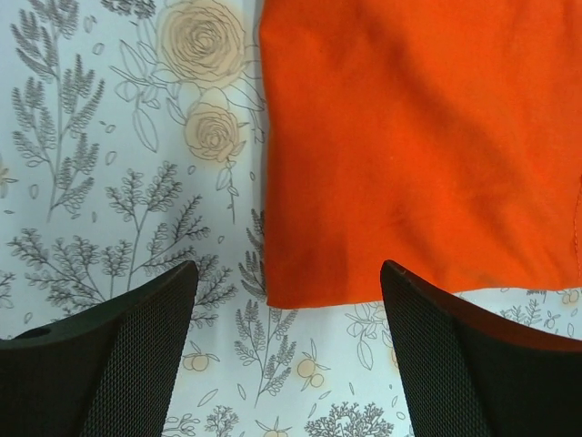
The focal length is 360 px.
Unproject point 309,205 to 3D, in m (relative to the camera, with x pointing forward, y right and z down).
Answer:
(0.180, 0.009, -0.009)

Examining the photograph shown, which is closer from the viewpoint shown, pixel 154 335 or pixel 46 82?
pixel 154 335

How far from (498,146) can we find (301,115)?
0.345 feet

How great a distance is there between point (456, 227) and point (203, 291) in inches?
5.50

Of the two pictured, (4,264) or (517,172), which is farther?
(517,172)

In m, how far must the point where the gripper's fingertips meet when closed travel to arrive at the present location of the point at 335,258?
0.04

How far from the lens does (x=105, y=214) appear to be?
169mm

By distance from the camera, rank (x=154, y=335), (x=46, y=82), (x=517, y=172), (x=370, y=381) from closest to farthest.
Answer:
(x=154, y=335) → (x=46, y=82) → (x=517, y=172) → (x=370, y=381)

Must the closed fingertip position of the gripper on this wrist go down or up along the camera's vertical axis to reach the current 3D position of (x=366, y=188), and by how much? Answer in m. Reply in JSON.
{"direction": "up", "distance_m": 0.037}

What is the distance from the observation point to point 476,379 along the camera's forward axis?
0.07 metres

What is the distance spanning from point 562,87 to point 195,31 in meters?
0.19

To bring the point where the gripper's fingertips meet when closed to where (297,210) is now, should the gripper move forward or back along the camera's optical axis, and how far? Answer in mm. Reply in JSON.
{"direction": "forward", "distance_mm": 30}

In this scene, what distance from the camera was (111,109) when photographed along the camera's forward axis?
0.532 ft

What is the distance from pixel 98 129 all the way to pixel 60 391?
0.13 meters

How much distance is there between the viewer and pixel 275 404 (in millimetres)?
205

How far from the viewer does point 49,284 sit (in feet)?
0.55

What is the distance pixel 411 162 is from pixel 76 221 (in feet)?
0.55

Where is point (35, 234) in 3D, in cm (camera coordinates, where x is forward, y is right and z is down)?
(16.4, -11.9, 0.6)

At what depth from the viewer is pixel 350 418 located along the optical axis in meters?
0.22

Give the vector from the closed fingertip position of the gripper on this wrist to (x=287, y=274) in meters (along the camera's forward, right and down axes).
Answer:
(0.035, 0.000, 0.008)

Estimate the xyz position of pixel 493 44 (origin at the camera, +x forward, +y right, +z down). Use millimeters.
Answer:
(176, 101, -89)

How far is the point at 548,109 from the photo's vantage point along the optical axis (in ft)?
0.62

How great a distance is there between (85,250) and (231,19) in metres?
0.13

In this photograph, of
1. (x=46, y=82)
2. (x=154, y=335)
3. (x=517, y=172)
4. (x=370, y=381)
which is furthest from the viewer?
(x=370, y=381)

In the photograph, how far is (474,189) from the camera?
0.623 feet

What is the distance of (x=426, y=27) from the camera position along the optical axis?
16.2 cm

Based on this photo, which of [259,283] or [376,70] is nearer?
[376,70]
